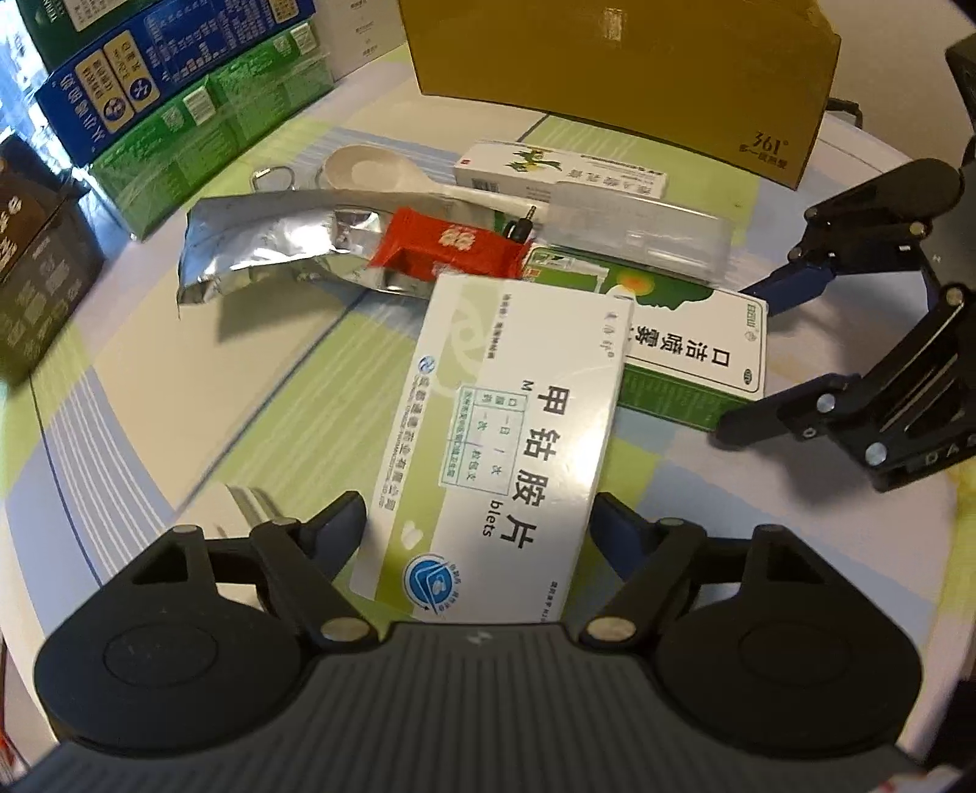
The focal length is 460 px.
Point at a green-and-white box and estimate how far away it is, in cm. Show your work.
Position in the image: (486, 483)
Endpoints: (393, 428), (597, 477)
Size in the image = sqrt((597 - 393)^2 + (477 - 428)^2) = 210 px
Physical size ≈ 6.7 cm
Depth = focal length * physical size / size in the image = 460 * 6.7 / 210 = 14.7 cm
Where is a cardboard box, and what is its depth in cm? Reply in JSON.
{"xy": [730, 81], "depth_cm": 21.5}
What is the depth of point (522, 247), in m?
0.20
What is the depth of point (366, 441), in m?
0.20
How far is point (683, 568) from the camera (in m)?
0.08
